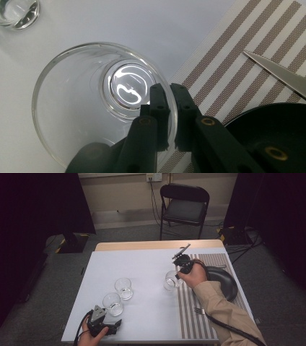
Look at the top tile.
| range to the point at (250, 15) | 0.210 m |
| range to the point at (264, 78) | 0.198 m |
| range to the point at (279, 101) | 0.194 m |
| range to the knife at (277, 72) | 0.197 m |
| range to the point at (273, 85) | 0.197 m |
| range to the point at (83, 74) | 0.173 m |
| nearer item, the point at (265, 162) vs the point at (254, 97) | the point at (265, 162) |
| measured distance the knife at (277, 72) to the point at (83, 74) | 0.235 m |
